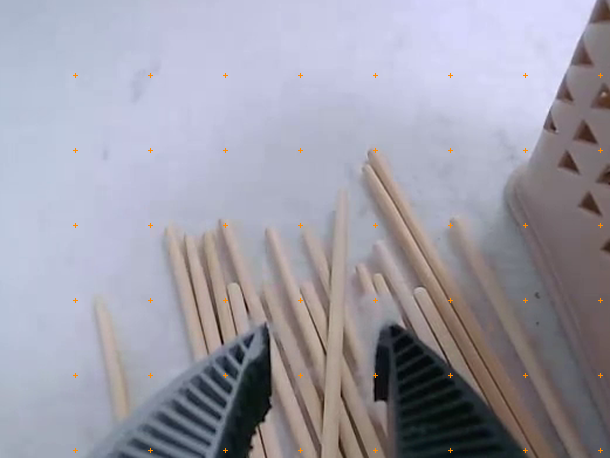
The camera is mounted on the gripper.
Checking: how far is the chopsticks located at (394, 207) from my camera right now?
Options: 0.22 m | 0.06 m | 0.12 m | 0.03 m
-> 0.22 m
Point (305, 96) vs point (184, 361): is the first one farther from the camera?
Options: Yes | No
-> Yes
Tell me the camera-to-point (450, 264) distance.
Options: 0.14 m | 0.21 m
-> 0.21 m
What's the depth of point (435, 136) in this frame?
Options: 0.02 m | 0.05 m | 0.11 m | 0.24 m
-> 0.24 m
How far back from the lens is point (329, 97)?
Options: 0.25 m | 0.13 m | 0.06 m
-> 0.25 m
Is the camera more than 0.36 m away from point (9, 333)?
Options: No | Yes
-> No
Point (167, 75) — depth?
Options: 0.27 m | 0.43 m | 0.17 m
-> 0.27 m
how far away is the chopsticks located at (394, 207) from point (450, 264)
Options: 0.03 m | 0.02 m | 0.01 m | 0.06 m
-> 0.03 m
